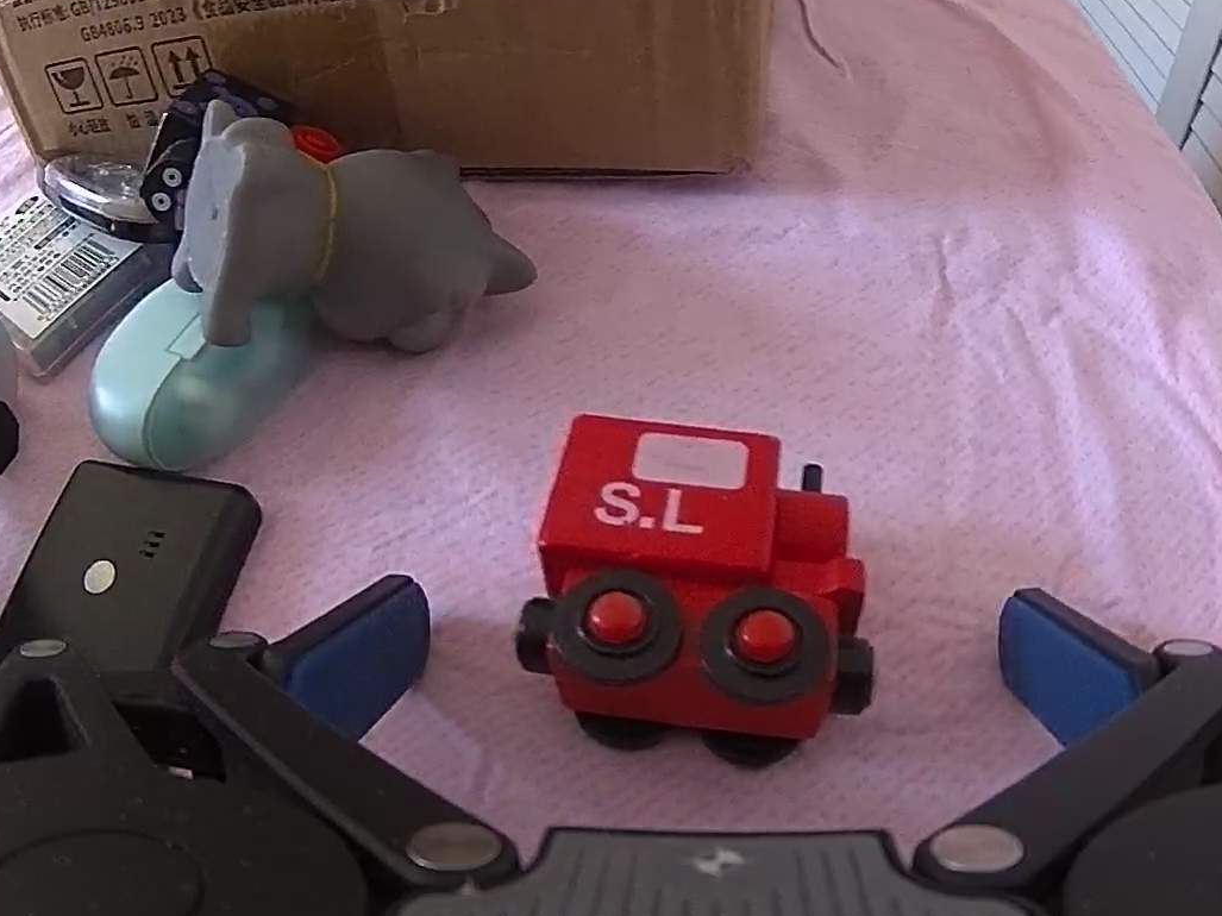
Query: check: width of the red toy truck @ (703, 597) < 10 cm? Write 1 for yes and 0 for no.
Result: 1
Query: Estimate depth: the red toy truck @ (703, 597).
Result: 12.8 cm
